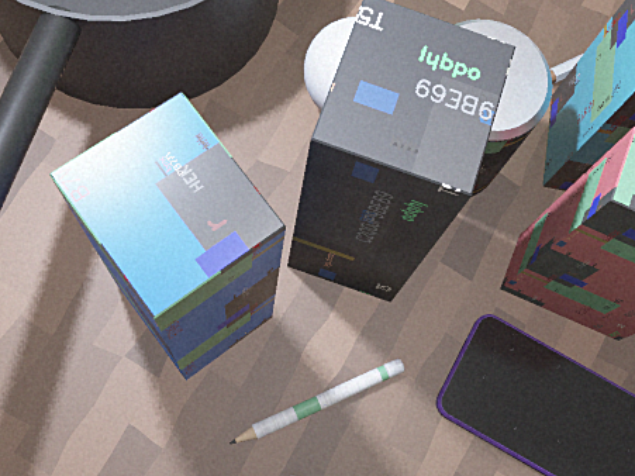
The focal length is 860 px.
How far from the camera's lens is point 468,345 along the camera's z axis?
1.730ft

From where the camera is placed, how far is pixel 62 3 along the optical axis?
0.57 meters

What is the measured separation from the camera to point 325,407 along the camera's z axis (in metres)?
0.51

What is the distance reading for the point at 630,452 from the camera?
1.695 feet

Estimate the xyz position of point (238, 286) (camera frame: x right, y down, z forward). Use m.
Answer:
(-0.035, 0.022, 0.387)

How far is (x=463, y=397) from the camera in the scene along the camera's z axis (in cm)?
51.8

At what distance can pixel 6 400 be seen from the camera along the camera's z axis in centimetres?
50.6

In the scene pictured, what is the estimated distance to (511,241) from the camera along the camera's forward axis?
1.829 ft

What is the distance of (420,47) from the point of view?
1.181ft

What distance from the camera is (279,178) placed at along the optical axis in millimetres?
557
